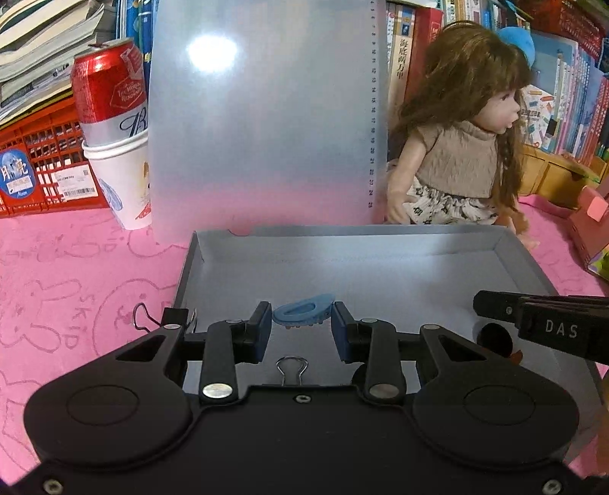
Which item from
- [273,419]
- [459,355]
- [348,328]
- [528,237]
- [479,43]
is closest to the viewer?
[273,419]

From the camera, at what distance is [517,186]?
263mm

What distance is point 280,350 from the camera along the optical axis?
0.171 metres

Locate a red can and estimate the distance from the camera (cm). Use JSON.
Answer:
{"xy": [110, 84], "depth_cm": 15.8}

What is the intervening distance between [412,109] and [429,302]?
0.603 feet

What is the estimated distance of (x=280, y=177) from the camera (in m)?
0.256

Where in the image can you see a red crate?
[42, 168]

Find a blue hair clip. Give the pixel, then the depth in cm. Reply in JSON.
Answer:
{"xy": [303, 313], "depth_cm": 15.1}

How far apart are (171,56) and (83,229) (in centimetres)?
20.6

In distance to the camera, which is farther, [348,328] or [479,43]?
[479,43]

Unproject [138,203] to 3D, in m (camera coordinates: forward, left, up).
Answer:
(0.240, 0.159, 0.035)

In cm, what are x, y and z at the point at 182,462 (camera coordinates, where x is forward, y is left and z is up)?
(3.6, 2.2, -4.1)

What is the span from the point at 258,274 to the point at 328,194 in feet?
0.339

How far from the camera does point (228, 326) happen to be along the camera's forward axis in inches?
3.73

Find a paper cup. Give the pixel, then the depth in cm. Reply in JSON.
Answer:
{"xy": [122, 179], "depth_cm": 21.5}

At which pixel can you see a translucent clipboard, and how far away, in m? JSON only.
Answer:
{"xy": [263, 114], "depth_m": 0.235}

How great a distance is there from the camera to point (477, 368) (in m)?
0.060

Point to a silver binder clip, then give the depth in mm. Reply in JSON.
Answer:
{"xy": [292, 368], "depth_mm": 162}

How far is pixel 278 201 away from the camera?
0.261 meters

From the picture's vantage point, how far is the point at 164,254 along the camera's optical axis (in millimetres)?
233

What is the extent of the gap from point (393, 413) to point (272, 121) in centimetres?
24.0

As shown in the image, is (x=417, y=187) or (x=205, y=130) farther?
(x=417, y=187)

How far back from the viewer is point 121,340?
16.4 cm
